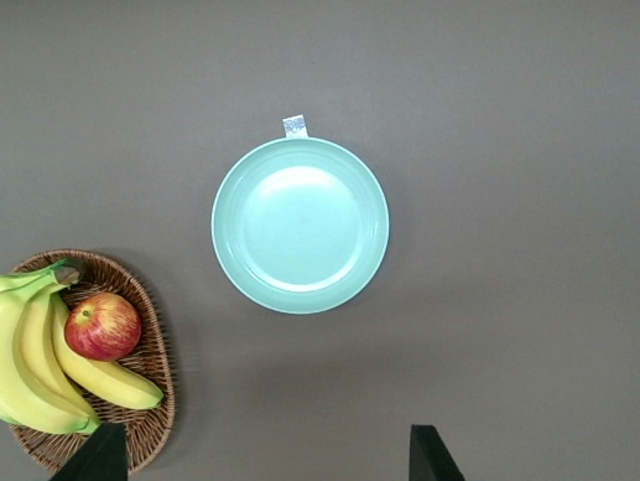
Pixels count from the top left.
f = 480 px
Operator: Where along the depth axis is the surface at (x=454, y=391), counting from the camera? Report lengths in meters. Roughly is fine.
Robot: 0.57
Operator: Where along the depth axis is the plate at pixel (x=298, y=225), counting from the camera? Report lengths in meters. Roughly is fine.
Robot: 0.55
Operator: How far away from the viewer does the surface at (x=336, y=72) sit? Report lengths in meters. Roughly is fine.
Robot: 0.54
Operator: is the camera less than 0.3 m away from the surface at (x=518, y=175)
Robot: no
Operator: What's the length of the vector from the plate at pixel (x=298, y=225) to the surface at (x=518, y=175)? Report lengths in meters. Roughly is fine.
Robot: 0.26
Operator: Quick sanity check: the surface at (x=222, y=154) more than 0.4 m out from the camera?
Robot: yes
